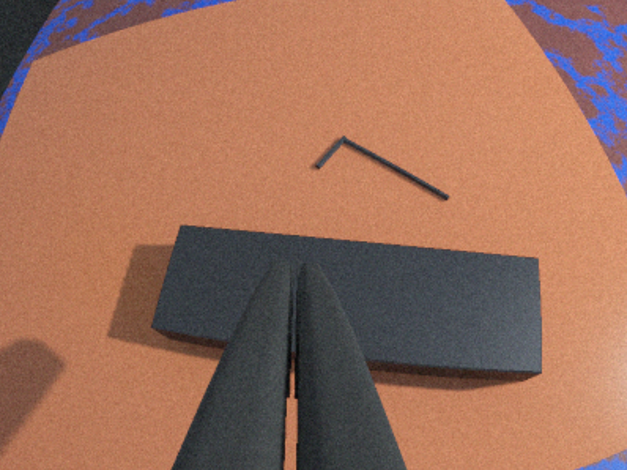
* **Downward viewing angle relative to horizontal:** 62 deg
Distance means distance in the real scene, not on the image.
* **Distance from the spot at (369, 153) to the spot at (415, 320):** 101 millimeters
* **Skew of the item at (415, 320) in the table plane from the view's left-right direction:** 8 deg
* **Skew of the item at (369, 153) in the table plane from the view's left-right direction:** 38 deg
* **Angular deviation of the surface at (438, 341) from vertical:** 90 deg
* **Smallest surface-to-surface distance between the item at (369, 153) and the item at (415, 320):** 38 millimeters
